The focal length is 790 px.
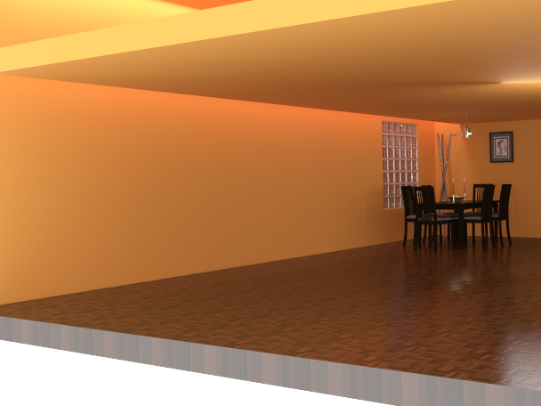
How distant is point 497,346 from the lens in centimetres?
420

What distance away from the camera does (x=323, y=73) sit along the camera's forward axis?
591 centimetres

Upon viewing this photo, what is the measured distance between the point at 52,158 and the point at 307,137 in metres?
3.68

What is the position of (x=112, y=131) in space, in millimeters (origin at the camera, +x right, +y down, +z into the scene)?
(-1403, -639, 7092)

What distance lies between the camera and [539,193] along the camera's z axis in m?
11.3

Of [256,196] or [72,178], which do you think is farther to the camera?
[256,196]

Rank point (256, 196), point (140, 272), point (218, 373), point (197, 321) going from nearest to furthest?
point (218, 373) → point (197, 321) → point (140, 272) → point (256, 196)

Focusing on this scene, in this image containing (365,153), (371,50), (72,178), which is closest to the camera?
(371,50)

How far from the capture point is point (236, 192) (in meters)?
8.44

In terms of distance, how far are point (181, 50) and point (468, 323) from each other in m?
2.44

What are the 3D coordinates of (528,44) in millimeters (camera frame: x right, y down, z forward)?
(1582, -967, 4736)

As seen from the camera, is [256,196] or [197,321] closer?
[197,321]

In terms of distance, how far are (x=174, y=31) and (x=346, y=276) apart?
3.53 m

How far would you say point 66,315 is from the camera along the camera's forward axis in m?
5.63

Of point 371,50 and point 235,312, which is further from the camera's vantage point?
point 235,312

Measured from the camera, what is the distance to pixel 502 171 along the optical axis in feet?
38.0

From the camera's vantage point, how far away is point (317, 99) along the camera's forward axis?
783 centimetres

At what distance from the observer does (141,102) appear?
24.2ft

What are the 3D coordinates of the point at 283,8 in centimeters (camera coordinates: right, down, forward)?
(7, -101, 408)

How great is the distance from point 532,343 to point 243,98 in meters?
4.18

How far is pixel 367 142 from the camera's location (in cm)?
1061

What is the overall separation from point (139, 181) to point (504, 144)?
632cm

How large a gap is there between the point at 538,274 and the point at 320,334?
3.27m
